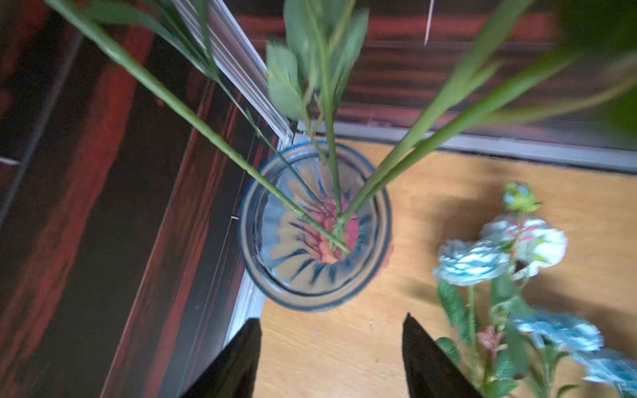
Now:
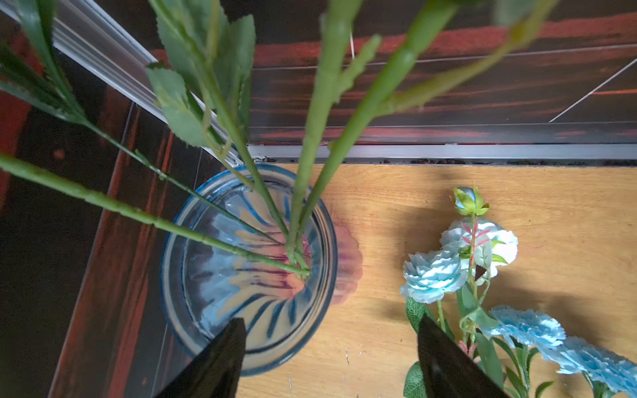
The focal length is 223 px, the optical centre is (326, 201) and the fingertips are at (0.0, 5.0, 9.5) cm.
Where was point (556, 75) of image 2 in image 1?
out of view
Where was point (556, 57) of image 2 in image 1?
out of view
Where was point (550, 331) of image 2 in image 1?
[587, 335]
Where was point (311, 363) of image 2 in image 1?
[337, 322]
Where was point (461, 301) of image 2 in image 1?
[495, 290]
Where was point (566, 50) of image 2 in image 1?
out of view
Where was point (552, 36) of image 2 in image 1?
out of view
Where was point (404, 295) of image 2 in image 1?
[436, 276]
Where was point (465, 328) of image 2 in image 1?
[496, 316]
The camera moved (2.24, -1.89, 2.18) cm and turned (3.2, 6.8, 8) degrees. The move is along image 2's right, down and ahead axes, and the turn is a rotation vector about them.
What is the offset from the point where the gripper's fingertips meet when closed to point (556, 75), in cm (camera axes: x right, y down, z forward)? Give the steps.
Same point in image 1: out of view, so can't triangulate
Depth ~ 19.2 cm
Right of the camera ~ 19.8 cm
Down from the camera ~ -10.3 cm
From the fingertips = (right, down, depth) - fingertips = (19.8, -10.3, 19.2) - (0.0, 5.0, 9.5) = (19.8, -15.3, 9.7) cm
Would the fingertips close on that exact spot? no
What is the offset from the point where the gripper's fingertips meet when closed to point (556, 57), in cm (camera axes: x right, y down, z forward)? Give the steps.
Same point in image 1: out of view, so can't triangulate
Depth ~ 17.5 cm
Right of the camera ~ 18.1 cm
Down from the camera ~ -10.7 cm
From the fingertips = (right, down, depth) - fingertips = (18.1, -10.7, 17.5) - (0.0, 5.0, 9.5) = (18.1, -15.7, 8.0) cm
Would the fingertips close on that exact spot? no
